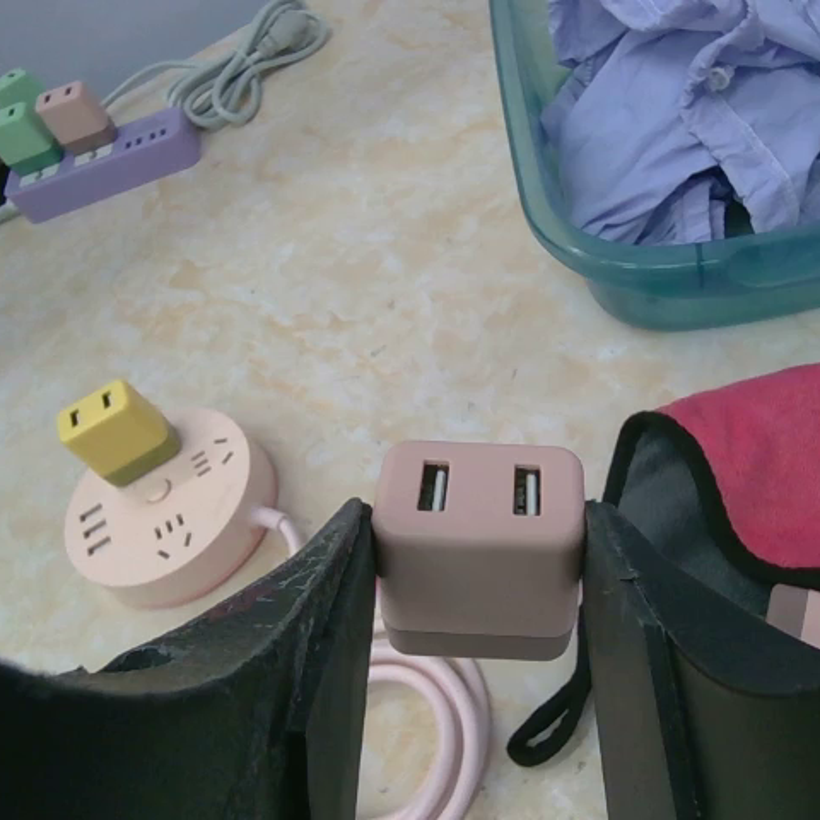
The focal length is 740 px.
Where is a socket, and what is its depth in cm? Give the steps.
Position in the image: (161, 533)
Edges: (83, 574), (265, 454)
Span in pixels = √((265 − 83)² + (574 − 454)²) = 218 px
Real span ≈ 10.7 cm
Depth = focal length × real span ÷ span in pixels = 740 × 10.7 ÷ 218 = 36.3 cm
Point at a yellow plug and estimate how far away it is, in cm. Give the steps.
Position in the image: (115, 431)
Edges: (82, 398), (153, 469)
Span in pixels = √((153 − 82)² + (469 − 398)²) = 100 px
Real span ≈ 5.1 cm
Depth = focal length × real span ÷ span in pixels = 740 × 5.1 ÷ 100 = 37.7 cm
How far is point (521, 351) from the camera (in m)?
0.43
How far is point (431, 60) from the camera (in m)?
0.64
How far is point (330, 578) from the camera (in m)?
0.10
